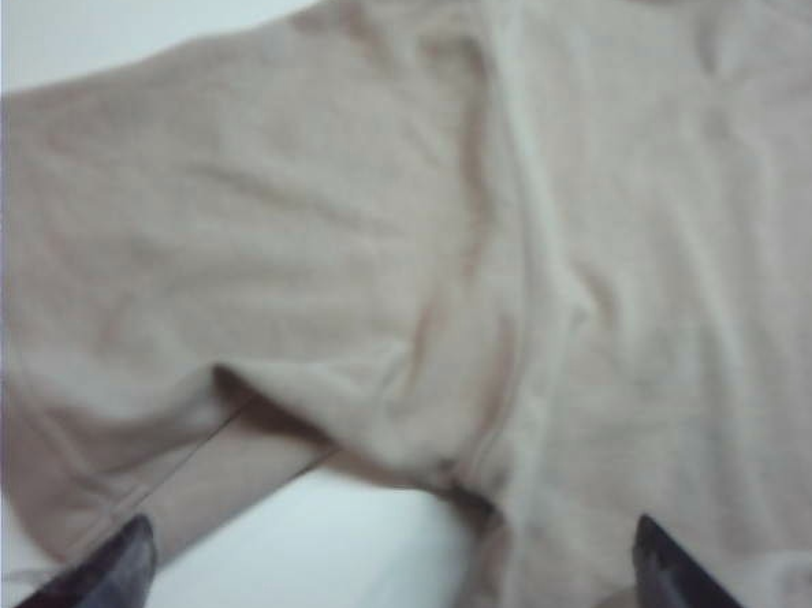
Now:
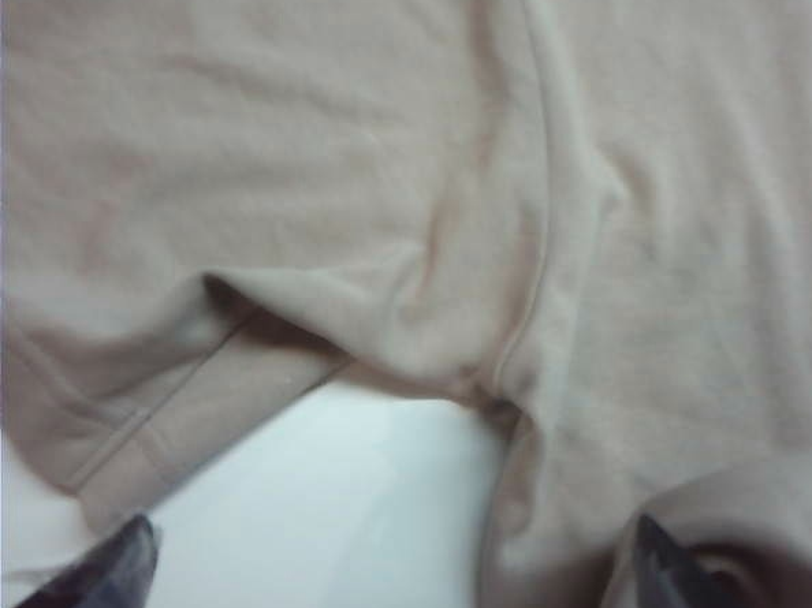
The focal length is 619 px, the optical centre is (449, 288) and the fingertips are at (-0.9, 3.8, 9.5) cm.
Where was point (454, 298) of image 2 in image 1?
[437, 396]
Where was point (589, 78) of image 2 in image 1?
[564, 206]
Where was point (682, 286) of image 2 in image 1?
[642, 396]
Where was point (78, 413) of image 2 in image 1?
[85, 486]
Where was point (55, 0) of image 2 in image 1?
[98, 108]
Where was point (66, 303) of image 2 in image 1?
[83, 382]
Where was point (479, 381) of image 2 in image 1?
[456, 475]
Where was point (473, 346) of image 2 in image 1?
[452, 442]
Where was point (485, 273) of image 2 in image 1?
[466, 375]
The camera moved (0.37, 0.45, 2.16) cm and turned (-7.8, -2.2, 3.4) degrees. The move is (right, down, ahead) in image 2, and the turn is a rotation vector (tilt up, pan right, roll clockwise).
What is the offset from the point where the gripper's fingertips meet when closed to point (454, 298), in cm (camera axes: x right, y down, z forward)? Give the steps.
Match in image 1: (437, 396)
Lens distortion: small
With the camera's turn undone = (437, 396) rotated by (7.8, 2.2, -3.4) degrees = (465, 311)
Disparity in y = 311 - 298 = 13 px
Pixels from centre = 311 - 288 = 23 px
Depth = (focal length * move down - pixels from centre * move ahead) / disparity = (619 * 0.45 - 23 * 2.16) / 13 = (278.55 - 49.68) / 13 = 228.87 / 13 = 17.6 cm
Right of the camera = (x - centre x) * depth / focal length = (454 - 449) * 17.6 / 619 = 0.1 cm
Down from the camera = (y - centre y) * depth / focal length = (298 - 288) * 17.6 / 619 = 0.3 cm
Offset = (right, down, depth) - fingertips = (0.1, 0.3, 17.6) - (-0.9, 3.8, 9.5) = (1.0, -3.5, 8.1) cm
Between the fingers? no
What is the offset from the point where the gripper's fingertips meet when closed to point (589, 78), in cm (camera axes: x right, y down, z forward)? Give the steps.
Match in image 1: (564, 206)
Lens distortion: small
With the camera's turn undone = (564, 206) rotated by (7.8, 2.2, -3.4) degrees = (585, 109)
Disparity in y = 109 - 78 = 31 px
Pixels from centre = 109 - 288 = -179 px
Depth = (focal length * move down - pixels from centre * move ahead) / disparity = (619 * 0.45 - (-179) * 2.16) / 31 = (278.55 - (-386.64)) / 31 = 665.19 / 31 = 21.5 cm
Right of the camera = (x - centre x) * depth / focal length = (589 - 449) * 21.5 / 619 = 4.9 cm
Down from the camera = (y - centre y) * depth / focal length = (78 - 288) * 21.5 / 619 = -7.3 cm
Offset = (right, down, depth) - fingertips = (4.9, -7.3, 21.5) - (-0.9, 3.8, 9.5) = (5.8, -11.1, 12.0) cm
Between the fingers? no
